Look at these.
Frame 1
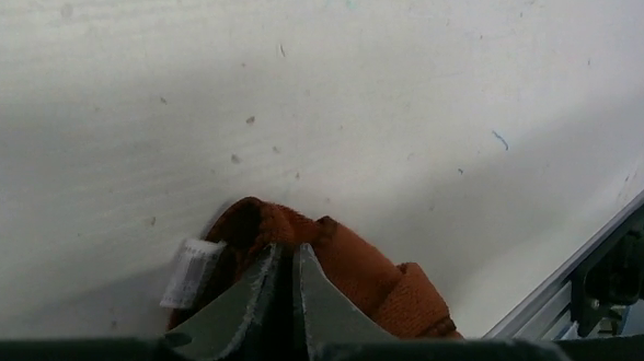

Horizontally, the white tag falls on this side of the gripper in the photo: left
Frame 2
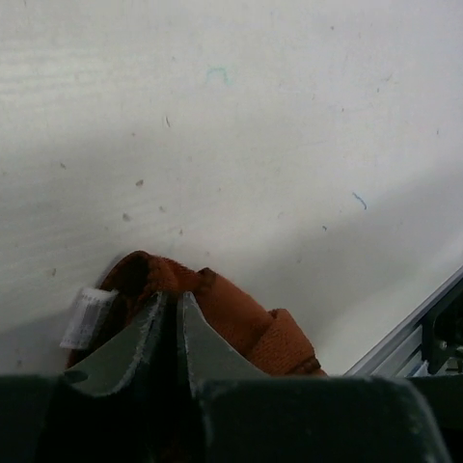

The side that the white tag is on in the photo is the left.
